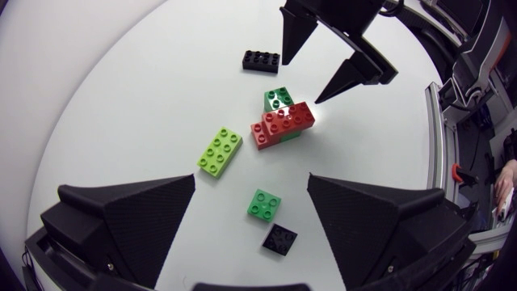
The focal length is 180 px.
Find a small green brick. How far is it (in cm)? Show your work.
Position in the image: (224, 145)
Edges: (206, 171), (233, 132)
Apparent size = √((233 - 206)² + (171 - 132)²) = 47 px
Actual size ≈ 6.2 cm
Depth = focal length × actual size / apparent size = 180 × 6.2 / 47 = 23.7 cm
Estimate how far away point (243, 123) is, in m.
0.272
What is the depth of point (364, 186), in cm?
7.3
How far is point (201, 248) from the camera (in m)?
0.199
